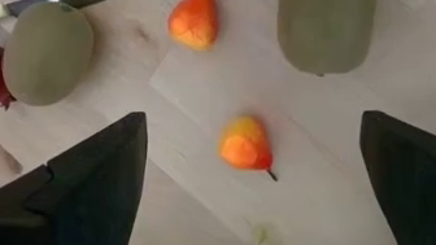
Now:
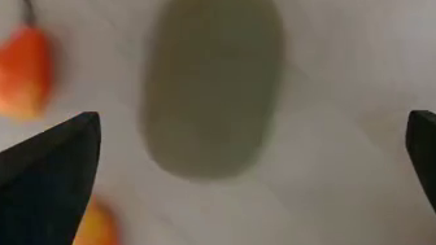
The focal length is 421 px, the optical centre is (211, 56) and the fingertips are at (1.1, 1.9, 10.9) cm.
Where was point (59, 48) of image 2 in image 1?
[220, 2]
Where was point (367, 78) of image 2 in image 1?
out of view
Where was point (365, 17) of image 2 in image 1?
out of view
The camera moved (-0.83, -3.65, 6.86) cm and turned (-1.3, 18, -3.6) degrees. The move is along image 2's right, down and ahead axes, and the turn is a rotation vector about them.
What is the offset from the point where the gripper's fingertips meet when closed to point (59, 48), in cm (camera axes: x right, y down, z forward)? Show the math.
Same point in image 1: (220, 2)
Lens distortion: small
Without the rotation = (220, 2) rotated by (1.3, -18, 3.6) degrees = (88, -14)
Disparity in y = -14 − 48 = -62 px
Pixels from centre = -14 − 56 = -70 px
Depth = (focal length × move down − pixels from centre × move ahead) ÷ disparity = (421 × (-3.65) − (-70) × 6.86) ÷ (-62) = (-1536.65 − (-480.2)) ÷ (-62) = -1056.45 ÷ (-62) = 17.0 cm
Right of the camera = (x − centre x) × depth ÷ focal length = (59 − 211) × 17.0 ÷ 421 = -6.1 cm
Down from the camera = (y − centre y) × depth ÷ focal length = (48 − 56) × 17.0 ÷ 421 = -0.3 cm
Offset = (right, down, depth) − fingertips = (-6.1, -0.3, 17.0) − (1.1, 1.9, 10.9) = (-7.2, -2.2, 6.1) cm
Between the fingers? no
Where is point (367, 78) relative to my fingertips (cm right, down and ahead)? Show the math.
Same point in image 1: out of view, so can't triangulate
Estimated depth ≈ 16.8 cm
Right of the camera = (x − centre x) × depth ÷ focal length = (367 − 211) × 16.8 ÷ 421 = 6.2 cm
Down from the camera = (y − centre y) × depth ÷ focal length = (78 − 56) × 16.8 ÷ 421 = 0.9 cm
Offset = (right, down, depth) − fingertips = (6.2, 0.9, 16.8) − (1.1, 1.9, 10.9) = (5.1, -1.0, 5.9) cm
Between the fingers? no
